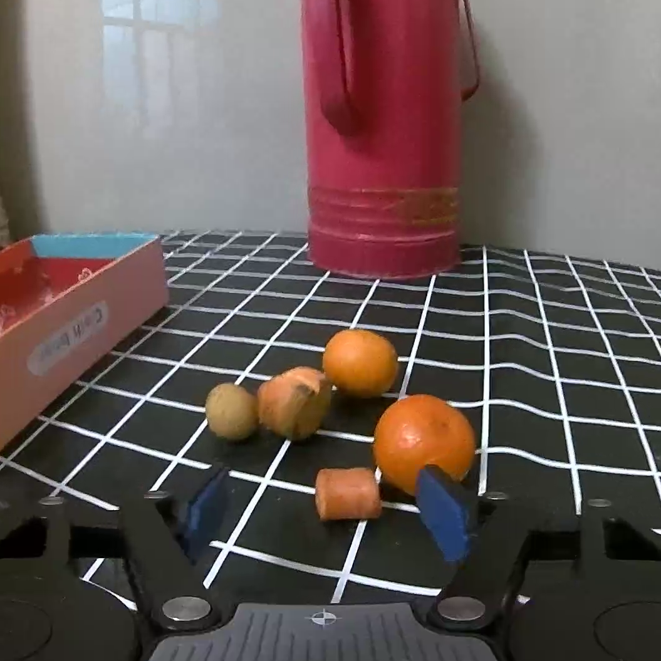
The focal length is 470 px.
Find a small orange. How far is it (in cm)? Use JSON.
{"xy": [361, 359], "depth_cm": 23.4}
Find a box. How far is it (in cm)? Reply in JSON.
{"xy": [23, 322], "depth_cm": 22.2}
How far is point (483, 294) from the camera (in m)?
0.368
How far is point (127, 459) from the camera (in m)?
0.214
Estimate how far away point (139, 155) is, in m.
0.576
